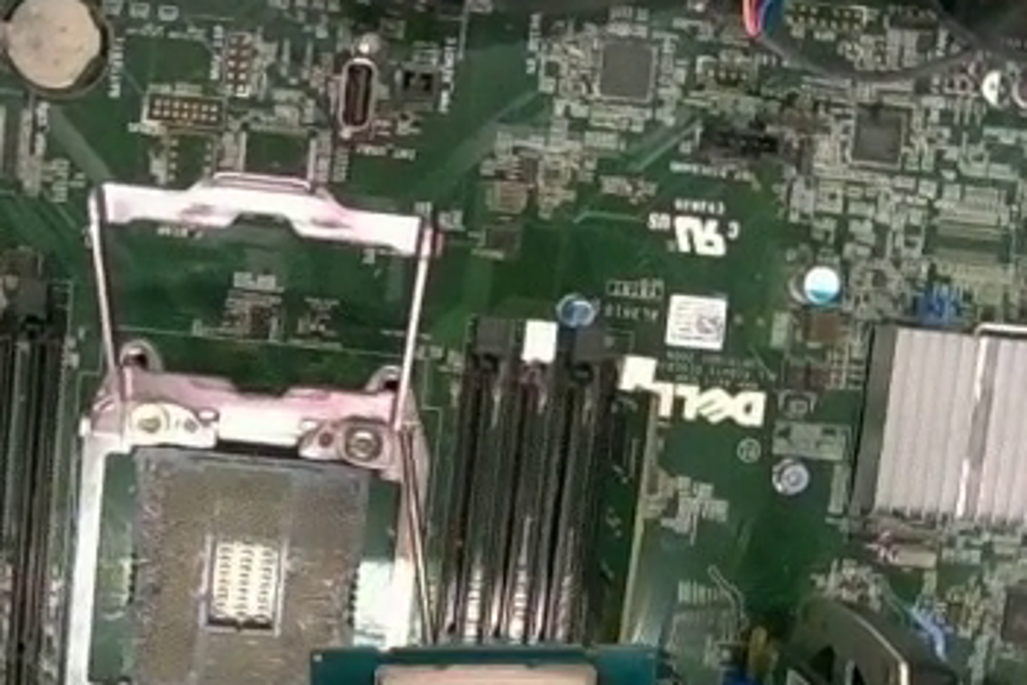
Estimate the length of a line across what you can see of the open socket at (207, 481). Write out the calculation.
True span ≈ 7.7 cm
Opposite edges: (81, 479), (426, 487)
Span in pixels = √((426 - 81)² + (487 - 479)²) = 345 px
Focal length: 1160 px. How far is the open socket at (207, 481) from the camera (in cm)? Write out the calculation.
Distance from the camera = focal length × true span / span in pixels = 1160 × 7.7 / 345 = 25.9 cm
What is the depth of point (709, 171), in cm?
25.9
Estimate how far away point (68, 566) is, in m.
0.258
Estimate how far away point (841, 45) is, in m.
0.258
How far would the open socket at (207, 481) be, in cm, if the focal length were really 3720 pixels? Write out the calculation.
Distance from the camera = focal length × true span / span in pixels = 3720 × 7.7 / 345 = 83.0 cm
